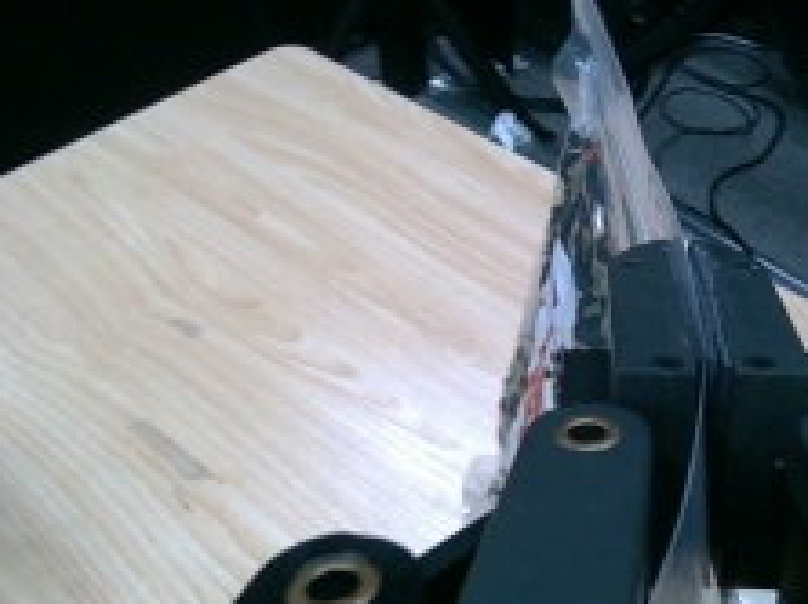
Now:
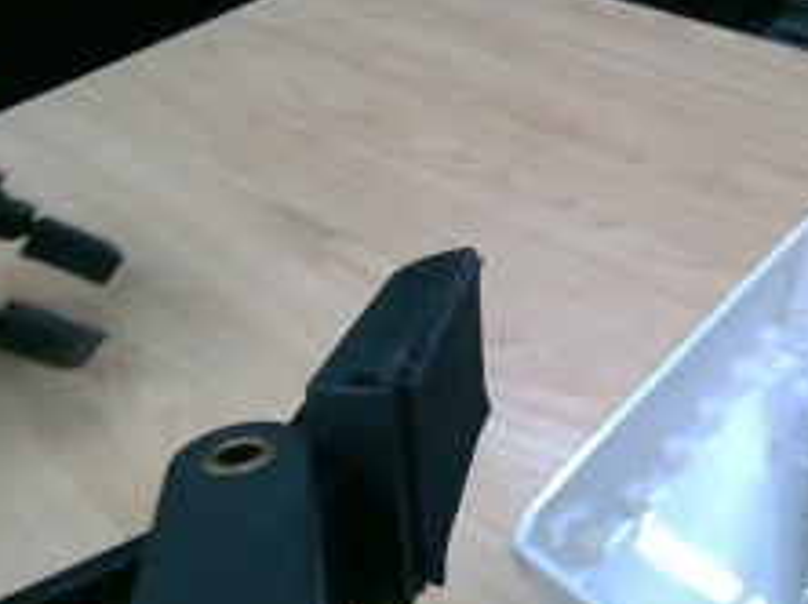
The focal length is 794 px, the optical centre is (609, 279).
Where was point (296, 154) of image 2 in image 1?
[168, 351]
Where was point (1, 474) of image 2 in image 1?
out of view
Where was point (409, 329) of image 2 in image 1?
on the gripper
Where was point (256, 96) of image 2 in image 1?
[126, 261]
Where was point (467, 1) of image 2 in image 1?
[365, 142]
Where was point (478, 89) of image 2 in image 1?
[370, 272]
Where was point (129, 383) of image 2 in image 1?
out of view
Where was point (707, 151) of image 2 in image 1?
hidden
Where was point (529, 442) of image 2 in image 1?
out of view
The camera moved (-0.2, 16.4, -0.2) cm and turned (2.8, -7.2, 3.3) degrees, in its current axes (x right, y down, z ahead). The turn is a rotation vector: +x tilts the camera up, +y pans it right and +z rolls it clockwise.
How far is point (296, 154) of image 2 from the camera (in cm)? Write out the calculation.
In image 1: (168, 351)
Lens distortion: small
Corrected for the turn = (168, 351) rotated by (-2.8, 7.2, -3.3) degrees = (294, 406)
Parallax in y = 406 - 154 = 252 px
Pixels from centre = 406 - 279 = 127 px
Depth = (focal length * move down - pixels from centre * move ahead) / parallax = (794 * 16.4 - 127 * (-0.2)) / 252 = (13021.6 - (-25.4)) / 252 = 13047 / 252 = 51.8 cm
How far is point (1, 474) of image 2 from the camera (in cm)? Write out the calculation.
In image 1: out of view, so can't triangulate
Depth ≈ 34.1 cm
